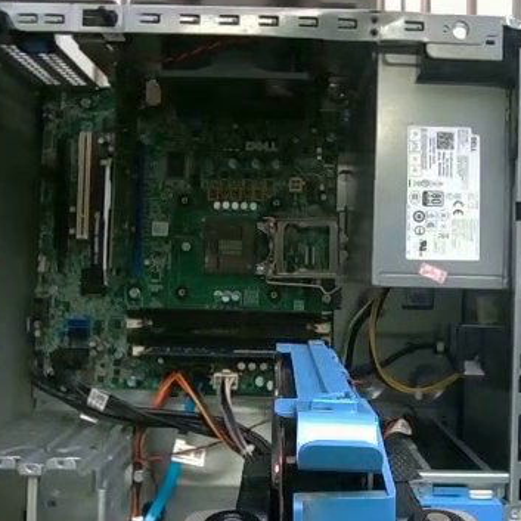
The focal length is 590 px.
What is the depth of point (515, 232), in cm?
33.0
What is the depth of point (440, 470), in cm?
34.6
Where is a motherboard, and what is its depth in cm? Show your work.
Pixel: (192, 239)
Endpoints: (183, 367), (196, 115)
Apparent size = sqrt((196 - 183)^2 + (367 - 115)^2) = 252 px
Actual size ≈ 20.4 cm
Distance from the camera = focal length * actual size / apparent size = 590 * 20.4 / 252 = 47.8 cm
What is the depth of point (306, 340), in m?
0.466
